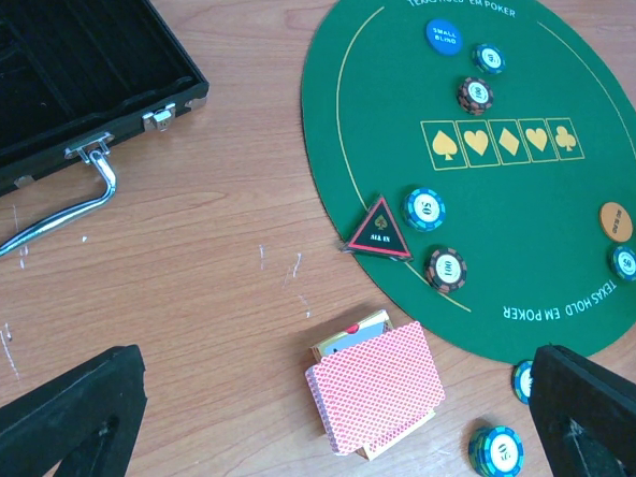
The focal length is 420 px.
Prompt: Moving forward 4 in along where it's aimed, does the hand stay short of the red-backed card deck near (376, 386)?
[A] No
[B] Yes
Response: B

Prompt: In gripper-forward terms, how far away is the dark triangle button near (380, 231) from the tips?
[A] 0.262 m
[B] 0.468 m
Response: A

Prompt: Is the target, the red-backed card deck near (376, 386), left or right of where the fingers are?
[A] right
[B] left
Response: A

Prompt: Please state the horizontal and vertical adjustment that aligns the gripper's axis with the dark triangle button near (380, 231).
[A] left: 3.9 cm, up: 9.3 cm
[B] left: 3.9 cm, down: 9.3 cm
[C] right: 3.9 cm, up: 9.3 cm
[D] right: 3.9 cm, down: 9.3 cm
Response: D

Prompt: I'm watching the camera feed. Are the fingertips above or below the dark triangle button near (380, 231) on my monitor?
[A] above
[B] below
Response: B

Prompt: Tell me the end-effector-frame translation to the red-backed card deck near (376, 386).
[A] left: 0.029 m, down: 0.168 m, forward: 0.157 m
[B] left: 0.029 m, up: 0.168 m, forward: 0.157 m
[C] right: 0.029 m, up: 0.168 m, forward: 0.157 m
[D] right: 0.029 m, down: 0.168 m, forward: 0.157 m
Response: D

